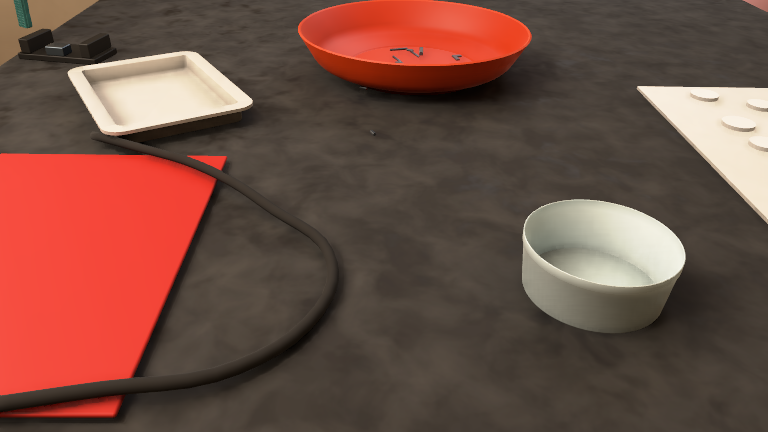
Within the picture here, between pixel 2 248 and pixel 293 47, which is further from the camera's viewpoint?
pixel 293 47

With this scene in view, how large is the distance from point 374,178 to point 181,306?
260 mm

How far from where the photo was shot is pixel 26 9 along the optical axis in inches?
40.45

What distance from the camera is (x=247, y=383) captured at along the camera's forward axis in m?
0.432

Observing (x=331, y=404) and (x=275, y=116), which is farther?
(x=275, y=116)

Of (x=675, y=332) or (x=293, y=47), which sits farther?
(x=293, y=47)

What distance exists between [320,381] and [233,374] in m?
0.058

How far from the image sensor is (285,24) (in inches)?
46.41

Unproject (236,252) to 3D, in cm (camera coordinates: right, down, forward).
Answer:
(-13.0, 3.2, 56.2)

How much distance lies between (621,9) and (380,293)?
1.065m

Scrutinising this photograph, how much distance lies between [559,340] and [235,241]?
29.1 centimetres

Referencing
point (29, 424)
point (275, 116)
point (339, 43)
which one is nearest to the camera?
point (29, 424)

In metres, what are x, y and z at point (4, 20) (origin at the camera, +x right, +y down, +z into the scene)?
(-1.465, -0.755, 2.469)

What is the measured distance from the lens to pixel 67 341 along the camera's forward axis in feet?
1.482

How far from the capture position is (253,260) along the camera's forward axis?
552 mm

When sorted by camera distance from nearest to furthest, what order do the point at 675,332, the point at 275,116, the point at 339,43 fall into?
the point at 675,332 < the point at 275,116 < the point at 339,43

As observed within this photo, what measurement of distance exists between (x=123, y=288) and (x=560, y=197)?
421 millimetres

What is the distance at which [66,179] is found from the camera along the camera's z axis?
65.0 centimetres

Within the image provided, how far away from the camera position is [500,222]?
61.2 cm

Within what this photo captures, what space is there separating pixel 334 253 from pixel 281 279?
0.170 feet

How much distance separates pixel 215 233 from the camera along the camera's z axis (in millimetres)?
586

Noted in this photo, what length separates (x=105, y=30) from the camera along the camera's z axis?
1124 millimetres

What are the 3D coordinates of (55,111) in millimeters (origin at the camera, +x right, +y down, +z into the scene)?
(-420, -133, 817)
